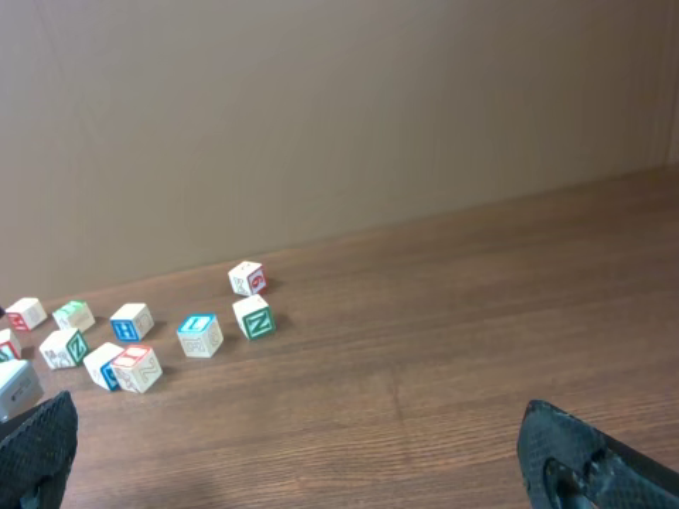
the airplane cube at x=200, y=337 breadth:
39 mm.
the pale wooden cube at x=137, y=368 physical width:
43 mm.
